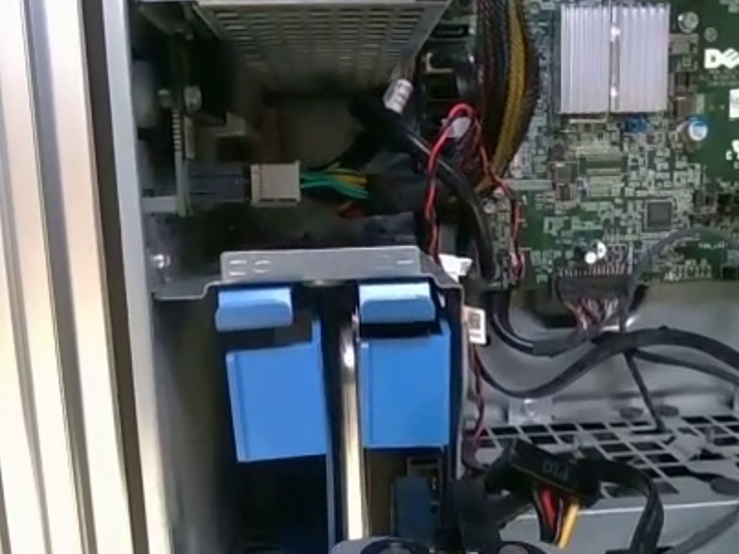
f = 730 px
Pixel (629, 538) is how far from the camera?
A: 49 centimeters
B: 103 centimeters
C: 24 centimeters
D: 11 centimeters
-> C
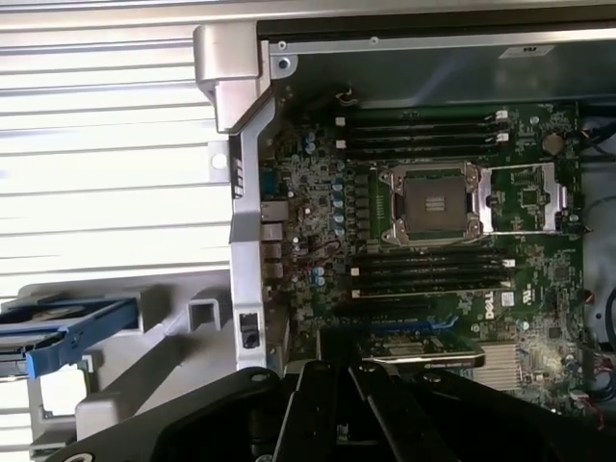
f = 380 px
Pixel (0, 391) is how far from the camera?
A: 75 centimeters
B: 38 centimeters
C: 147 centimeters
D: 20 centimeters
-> B
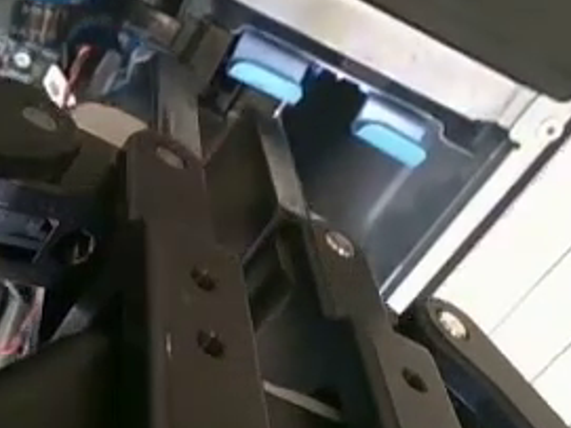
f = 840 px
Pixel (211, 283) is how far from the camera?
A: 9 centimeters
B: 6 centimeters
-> A
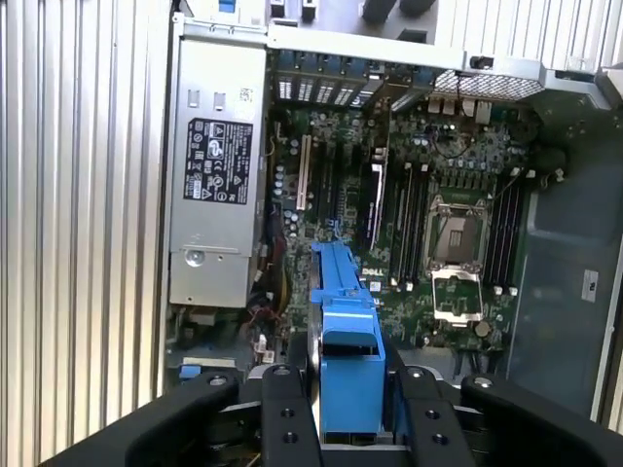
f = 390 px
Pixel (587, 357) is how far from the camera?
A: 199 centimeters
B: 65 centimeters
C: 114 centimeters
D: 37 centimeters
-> D
